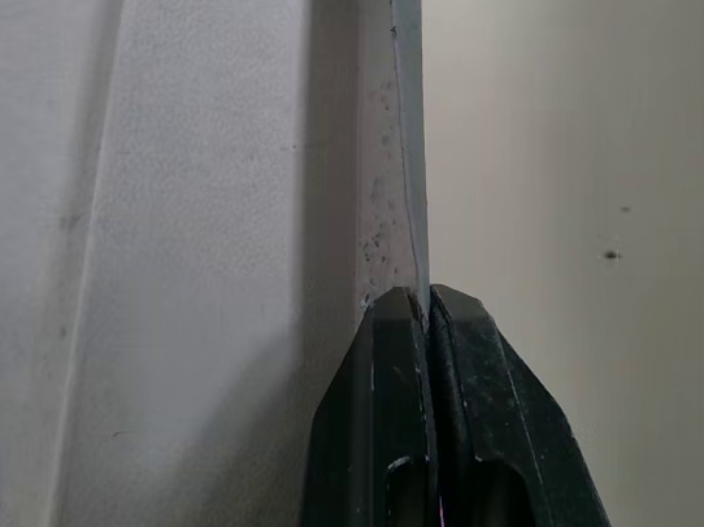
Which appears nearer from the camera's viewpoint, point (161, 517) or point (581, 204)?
point (161, 517)

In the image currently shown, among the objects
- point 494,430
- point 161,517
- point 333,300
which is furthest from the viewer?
point 333,300

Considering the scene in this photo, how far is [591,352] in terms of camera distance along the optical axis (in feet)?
0.371

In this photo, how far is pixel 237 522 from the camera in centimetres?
8.6

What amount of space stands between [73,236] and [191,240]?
2.3 centimetres

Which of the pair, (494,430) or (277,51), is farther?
(277,51)

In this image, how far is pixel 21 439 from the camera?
0.288 feet

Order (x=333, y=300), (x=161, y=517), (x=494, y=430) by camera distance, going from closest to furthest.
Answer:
(x=494, y=430) → (x=161, y=517) → (x=333, y=300)

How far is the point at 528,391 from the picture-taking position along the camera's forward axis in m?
0.066

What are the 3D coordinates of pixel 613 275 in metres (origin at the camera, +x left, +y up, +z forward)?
(-0.062, -0.003, 0.119)

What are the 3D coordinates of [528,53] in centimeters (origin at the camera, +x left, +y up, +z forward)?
(-4.6, 5.5, 13.2)

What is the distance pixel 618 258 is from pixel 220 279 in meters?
0.092

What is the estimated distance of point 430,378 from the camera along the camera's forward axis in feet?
0.247

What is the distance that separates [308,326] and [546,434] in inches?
2.09

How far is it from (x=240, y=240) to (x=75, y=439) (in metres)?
0.046

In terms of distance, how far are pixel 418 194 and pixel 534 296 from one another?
3.9 cm

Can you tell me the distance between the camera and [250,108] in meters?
0.115

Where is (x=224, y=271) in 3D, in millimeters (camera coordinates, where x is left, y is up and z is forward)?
(25, -2, 103)

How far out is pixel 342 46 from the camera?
0.123 metres

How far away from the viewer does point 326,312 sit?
0.344 ft

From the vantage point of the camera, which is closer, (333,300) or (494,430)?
(494,430)

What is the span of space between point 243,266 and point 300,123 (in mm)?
36

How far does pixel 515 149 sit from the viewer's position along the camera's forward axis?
123 millimetres
